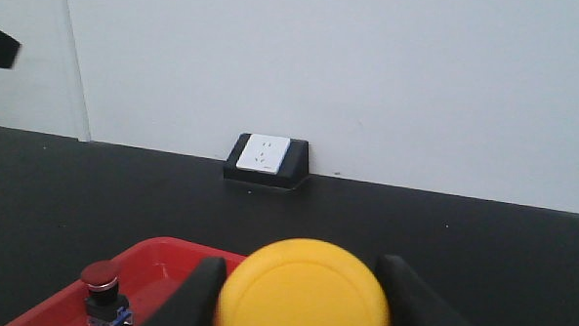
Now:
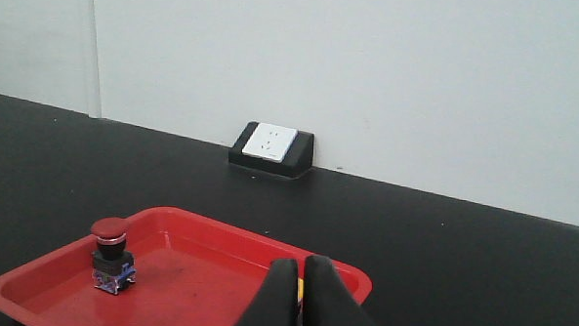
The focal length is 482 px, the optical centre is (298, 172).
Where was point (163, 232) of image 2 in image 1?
[159, 264]
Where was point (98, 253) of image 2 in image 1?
[90, 299]
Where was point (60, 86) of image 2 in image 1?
[46, 112]
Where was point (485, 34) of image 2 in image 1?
[475, 26]
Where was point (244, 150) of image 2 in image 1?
[238, 164]
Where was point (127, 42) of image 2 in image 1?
[109, 62]
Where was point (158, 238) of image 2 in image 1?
[154, 271]
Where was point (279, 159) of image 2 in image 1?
[274, 171]
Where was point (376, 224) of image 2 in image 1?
[379, 232]
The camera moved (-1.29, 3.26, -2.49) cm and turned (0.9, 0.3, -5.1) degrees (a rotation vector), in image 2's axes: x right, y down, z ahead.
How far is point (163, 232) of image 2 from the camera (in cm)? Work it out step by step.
In image 1: (159, 264)
Lens distortion: small
Corrected for the turn = (159, 264) rotated by (-0.9, -0.3, 5.1) degrees = (148, 259)
Parallax in y = 259 - 232 = 27 px
Pixels from centre = 259 - 172 = 87 px
Depth = (focal length * move down - pixels from centre * move ahead) / parallax = (482 * 3.26 - 87 * (-2.49)) / 27 = (1571.32 - (-216.63)) / 27 = 1787.95 / 27 = 66.2 cm
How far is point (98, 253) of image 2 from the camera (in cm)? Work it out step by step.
In image 1: (90, 299)
Lens distortion: small
Corrected for the turn = (90, 299) rotated by (-0.9, -0.3, 5.1) degrees = (75, 288)
Parallax in y = 288 - 253 = 35 px
Pixels from centre = 288 - 172 = 116 px
Depth = (focal length * move down - pixels from centre * move ahead) / parallax = (482 * 3.26 - 116 * (-2.49)) / 35 = (1571.32 - (-288.84)) / 35 = 1860.16 / 35 = 53.1 cm
